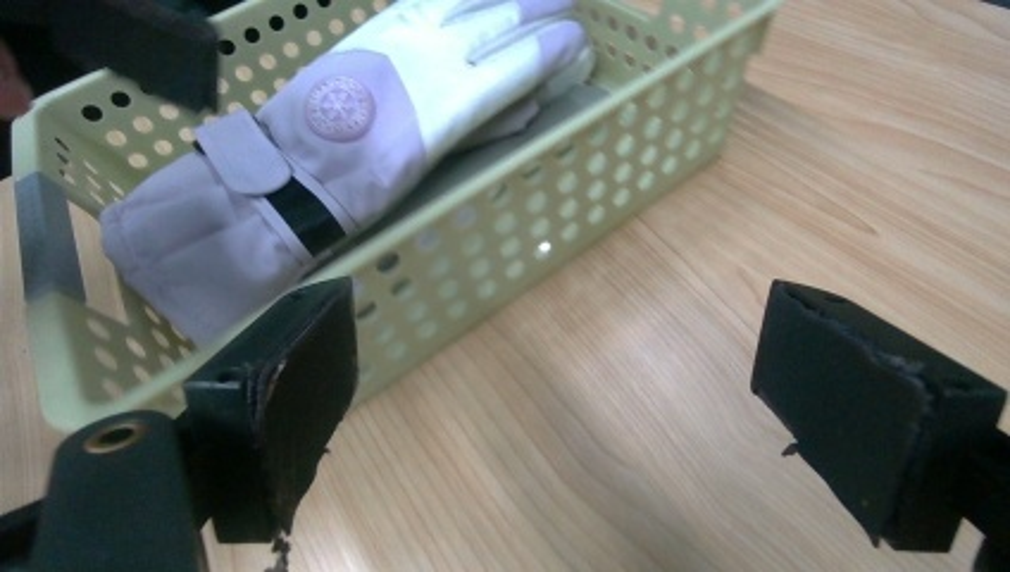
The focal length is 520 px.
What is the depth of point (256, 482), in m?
0.06
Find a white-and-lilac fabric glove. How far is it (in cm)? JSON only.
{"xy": [439, 77], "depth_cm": 22.4}
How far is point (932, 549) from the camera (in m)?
0.07
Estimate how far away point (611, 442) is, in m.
0.20
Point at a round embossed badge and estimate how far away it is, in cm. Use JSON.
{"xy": [341, 103], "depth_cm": 21.0}
